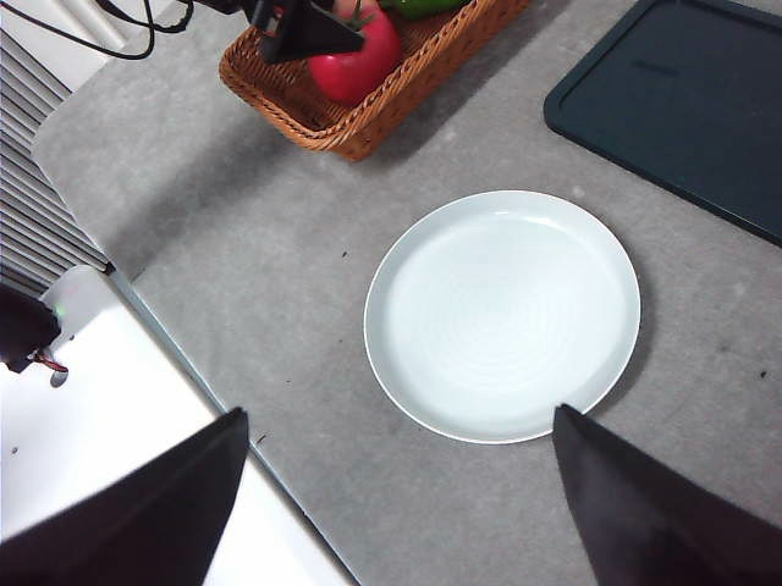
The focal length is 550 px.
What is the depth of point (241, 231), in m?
0.51
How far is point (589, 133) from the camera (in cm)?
42.0
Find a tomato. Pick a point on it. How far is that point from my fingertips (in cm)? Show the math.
Where the fingertips would meet: at (405, 423), depth ~ 12.3 cm
Tomato: at (346, 76), depth ~ 47.6 cm
Forward = object depth - fingertip depth = 47.6 - 12.3 = 35.3 cm
Right of the fingertips ~ -4.8 cm
Down from the fingertips ~ -21.5 cm
Straight-line distance = sqrt(forward**2 + right**2 + down**2) = sqrt(35.3**2 + (-4.8)**2 + (-21.5)**2) = 41.6 cm
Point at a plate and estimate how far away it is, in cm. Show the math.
Position in the image: (504, 305)
Edge pixels: (364, 316), (639, 316)
Size in pixels = 639 - 364 = 275 px
Real size ~ 18.5 cm
Depth = focal length * real size / size in pixels = 550 * 18.5 / 275 = 37.0 cm
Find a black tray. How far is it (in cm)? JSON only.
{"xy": [675, 97], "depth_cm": 41.2}
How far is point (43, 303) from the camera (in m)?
0.54
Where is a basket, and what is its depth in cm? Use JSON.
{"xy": [438, 43], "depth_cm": 43.4}
